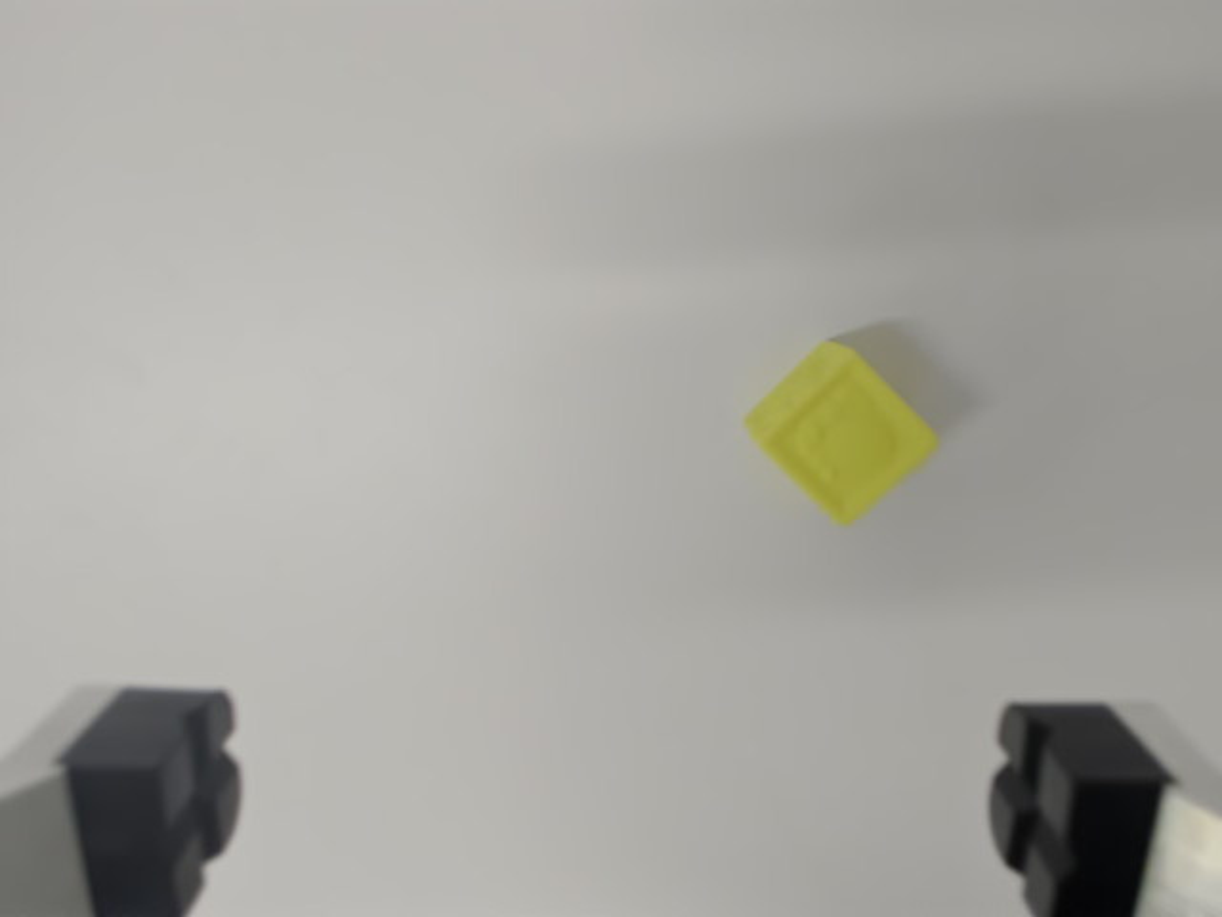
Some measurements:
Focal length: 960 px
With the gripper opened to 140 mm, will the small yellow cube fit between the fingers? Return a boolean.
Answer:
true
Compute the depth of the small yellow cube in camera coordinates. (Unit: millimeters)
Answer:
401 mm
